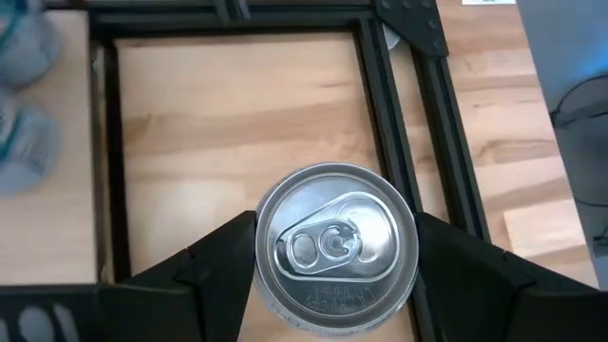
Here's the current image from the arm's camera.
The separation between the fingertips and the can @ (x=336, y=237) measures 0.9 cm.
